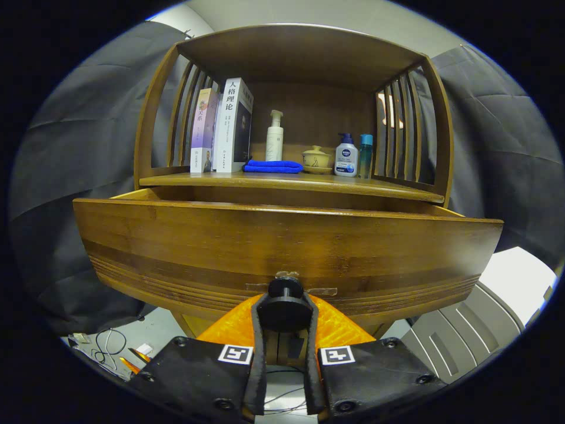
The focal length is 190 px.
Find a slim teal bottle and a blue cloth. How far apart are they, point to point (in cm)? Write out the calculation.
Slim teal bottle: at (365, 149), depth ≈ 45.0 cm
Blue cloth: at (284, 166), depth ≈ 43.0 cm
Offset in the image plane ≈ 22.5 cm
Depth offset = 45.0 - 43.0 = 2.0 cm
Total distance = √(offset in the image plane² + depth offset²) = √(22.5² + 2.0²) = 22.6 cm
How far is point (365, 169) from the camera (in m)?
0.47
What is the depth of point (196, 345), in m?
0.06
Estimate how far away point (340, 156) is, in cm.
47.9
